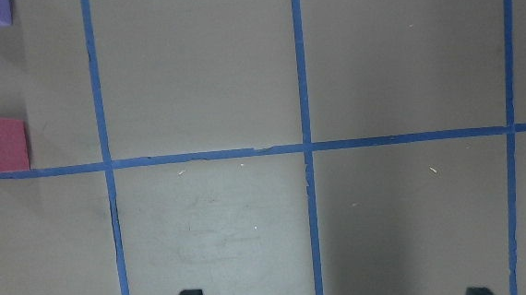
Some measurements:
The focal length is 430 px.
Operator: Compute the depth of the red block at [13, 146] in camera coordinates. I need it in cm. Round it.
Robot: 49 cm
